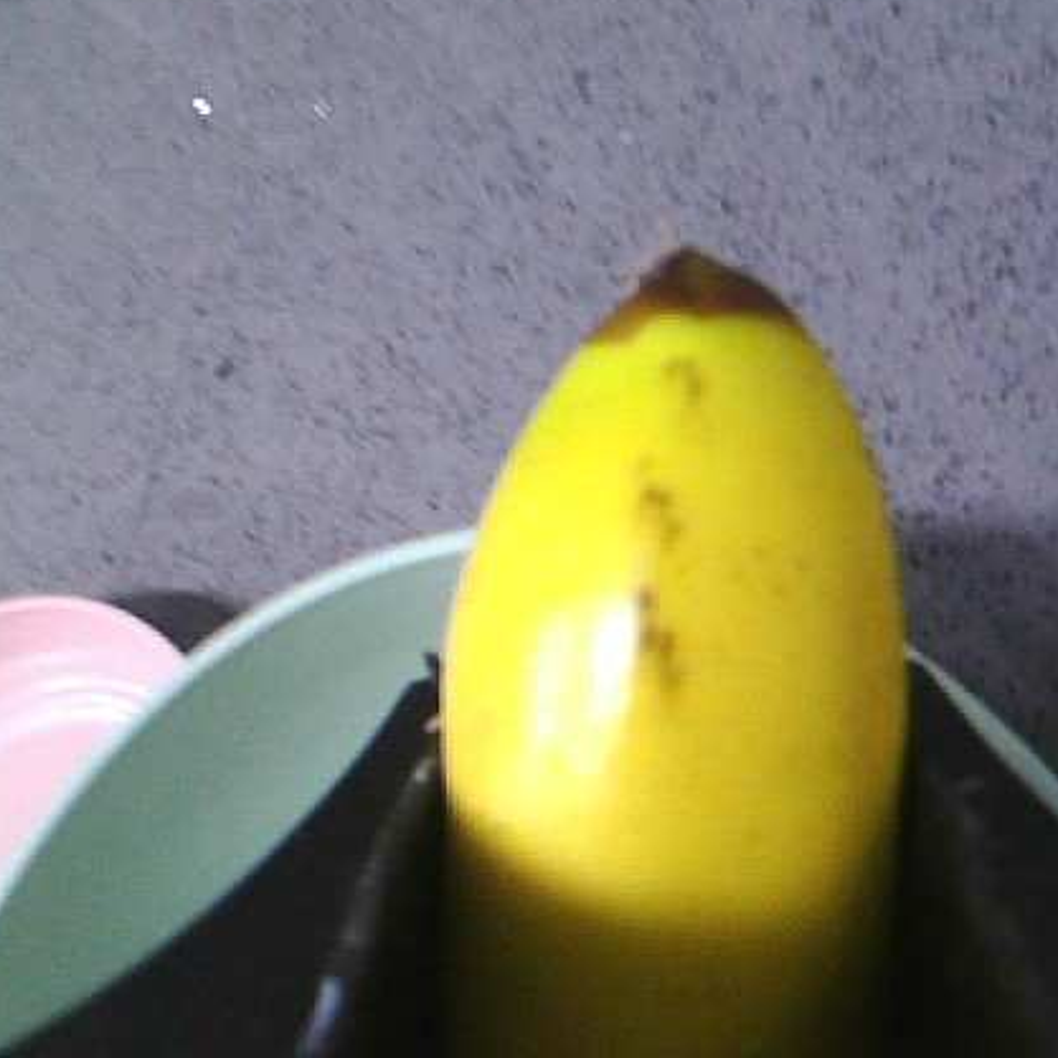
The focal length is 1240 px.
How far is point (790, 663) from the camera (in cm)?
9.1
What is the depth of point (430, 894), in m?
0.086
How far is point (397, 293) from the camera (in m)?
0.358
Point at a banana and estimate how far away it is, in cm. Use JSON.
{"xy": [673, 739], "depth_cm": 8.7}
